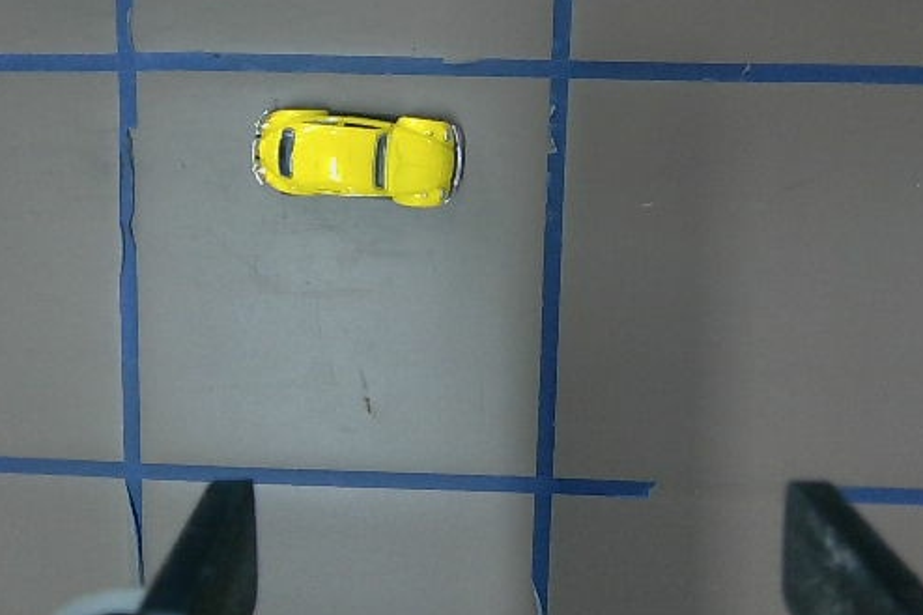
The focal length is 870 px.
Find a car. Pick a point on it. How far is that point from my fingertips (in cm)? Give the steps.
Where the fingertips would meet: pixel (513, 501), depth ≈ 16.0 cm
Car: pixel (357, 154), depth ≈ 44.7 cm
Ahead = object depth - fingertip depth = 44.7 - 16.0 = 28.7 cm
Right of the fingertips ≈ -5.8 cm
Down from the fingertips ≈ -7.6 cm
Distance = √(ahead² + right² + down²) = √(28.7² + (-5.8)² + (-7.6)²) = 30.3 cm
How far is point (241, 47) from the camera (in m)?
0.48
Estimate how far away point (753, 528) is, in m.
0.50
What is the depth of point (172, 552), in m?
0.12
